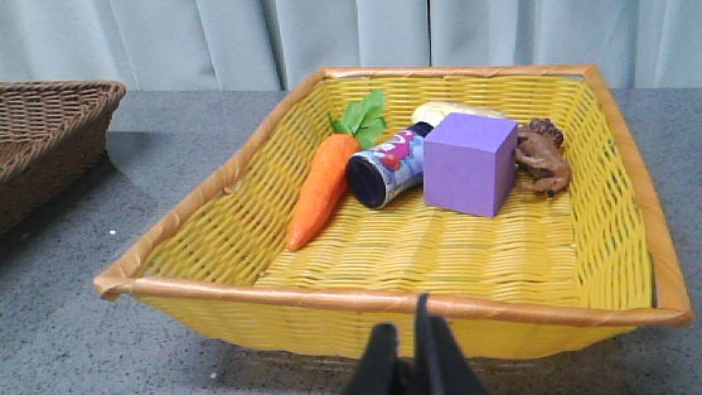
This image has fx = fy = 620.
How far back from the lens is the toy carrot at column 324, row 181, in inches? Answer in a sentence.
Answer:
The toy carrot at column 324, row 181 is at a depth of 19.6 in.
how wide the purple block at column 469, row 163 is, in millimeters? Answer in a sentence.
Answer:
A gripper closing on the purple block at column 469, row 163 needs an opening of about 75 mm.
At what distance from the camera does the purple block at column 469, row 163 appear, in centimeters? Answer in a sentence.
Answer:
Measured from the camera, the purple block at column 469, row 163 is 47.3 cm away.
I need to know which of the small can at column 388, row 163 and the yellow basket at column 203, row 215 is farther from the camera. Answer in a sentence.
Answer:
Between the small can at column 388, row 163 and the yellow basket at column 203, row 215, the one lying at greater depth is the small can.
